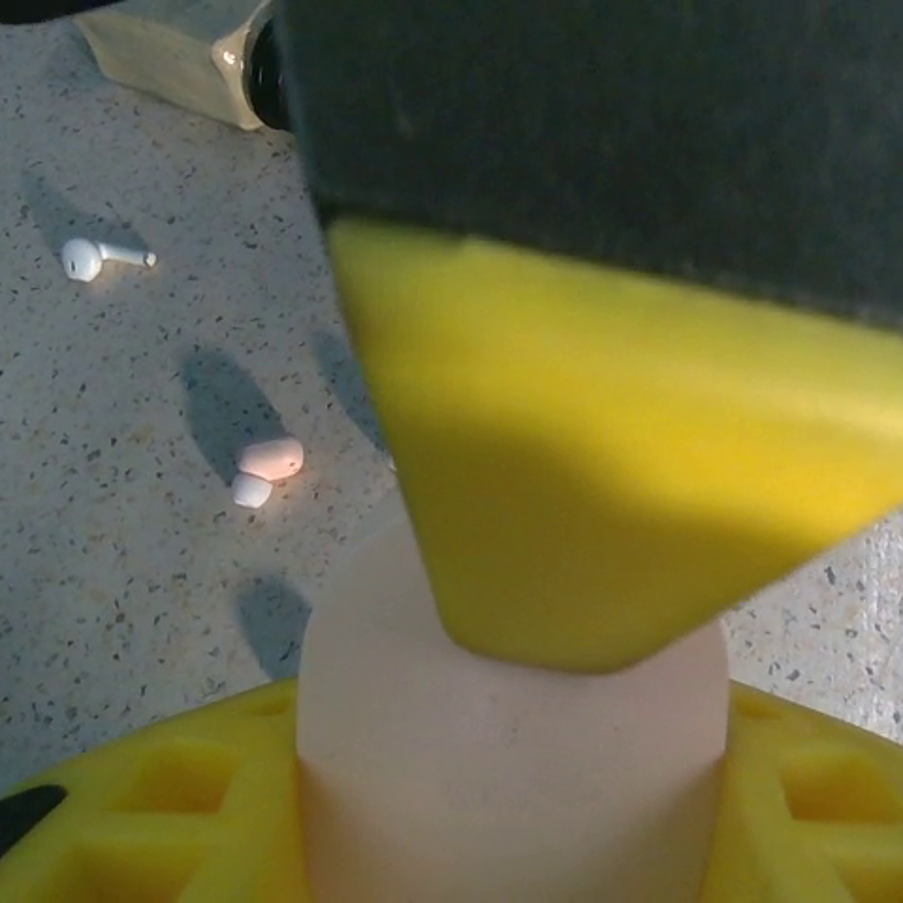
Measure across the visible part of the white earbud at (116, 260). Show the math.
Real size ≈ 3.3 cm
Edges: (61, 260), (155, 260)
Size in the image = 155 − 61 = 94 px
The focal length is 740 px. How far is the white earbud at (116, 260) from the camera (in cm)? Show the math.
Depth = focal length × real size ÷ size in the image = 740 × 3.3 ÷ 94 = 26.0 cm
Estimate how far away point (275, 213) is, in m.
0.290
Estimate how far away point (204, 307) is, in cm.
27.2
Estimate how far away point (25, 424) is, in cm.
25.3
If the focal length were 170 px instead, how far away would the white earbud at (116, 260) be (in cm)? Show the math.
Depth = focal length × real size ÷ size in the image = 170 × 3.3 ÷ 94 = 6.0 cm
